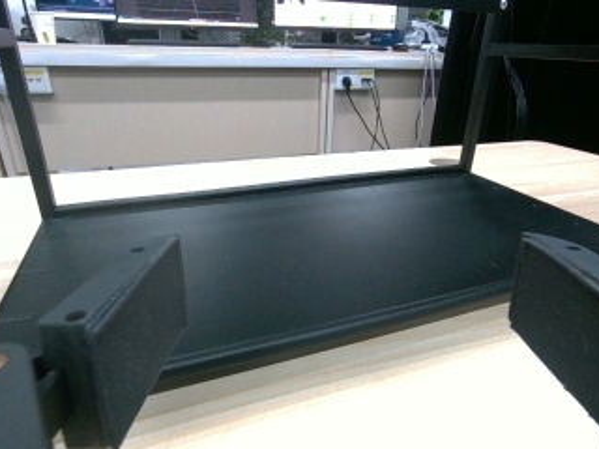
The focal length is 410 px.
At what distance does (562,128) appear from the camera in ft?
3.664

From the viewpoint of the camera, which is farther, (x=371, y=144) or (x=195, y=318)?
(x=371, y=144)

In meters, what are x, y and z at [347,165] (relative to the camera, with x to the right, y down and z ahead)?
(0.050, -0.061, 0.422)

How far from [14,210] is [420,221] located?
286mm

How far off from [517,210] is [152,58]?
1230mm

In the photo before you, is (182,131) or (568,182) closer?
(568,182)

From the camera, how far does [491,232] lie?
0.789 ft

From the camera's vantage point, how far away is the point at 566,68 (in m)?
1.082

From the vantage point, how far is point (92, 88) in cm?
124.8

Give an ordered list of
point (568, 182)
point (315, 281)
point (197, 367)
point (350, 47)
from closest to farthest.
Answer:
1. point (197, 367)
2. point (315, 281)
3. point (568, 182)
4. point (350, 47)

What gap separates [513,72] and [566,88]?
16.3cm

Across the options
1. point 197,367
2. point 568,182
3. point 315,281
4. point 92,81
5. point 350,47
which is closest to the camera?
point 197,367

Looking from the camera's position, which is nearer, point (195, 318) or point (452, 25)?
point (195, 318)

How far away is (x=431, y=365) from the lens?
151 mm

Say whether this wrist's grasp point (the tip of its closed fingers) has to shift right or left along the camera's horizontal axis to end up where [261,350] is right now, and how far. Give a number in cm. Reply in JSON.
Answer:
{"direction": "left", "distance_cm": 2.8}

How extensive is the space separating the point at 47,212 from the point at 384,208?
214 millimetres

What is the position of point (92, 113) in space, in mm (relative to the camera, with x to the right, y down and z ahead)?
(-635, -343, 1273)

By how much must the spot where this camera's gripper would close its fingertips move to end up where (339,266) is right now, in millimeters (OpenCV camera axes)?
(6, 13, 88)

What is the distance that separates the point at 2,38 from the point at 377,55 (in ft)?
4.873

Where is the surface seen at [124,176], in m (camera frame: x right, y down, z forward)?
(-0.162, -0.044, 0.384)

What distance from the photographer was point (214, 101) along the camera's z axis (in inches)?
53.55

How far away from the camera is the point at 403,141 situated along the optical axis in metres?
1.630

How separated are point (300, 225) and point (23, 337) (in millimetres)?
147

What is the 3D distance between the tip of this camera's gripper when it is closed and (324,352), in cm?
6.2

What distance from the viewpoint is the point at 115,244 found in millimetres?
223

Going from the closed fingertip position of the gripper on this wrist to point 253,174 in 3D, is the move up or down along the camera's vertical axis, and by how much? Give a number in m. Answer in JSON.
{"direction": "up", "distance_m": 0.055}

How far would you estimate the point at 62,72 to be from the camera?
3.966 feet
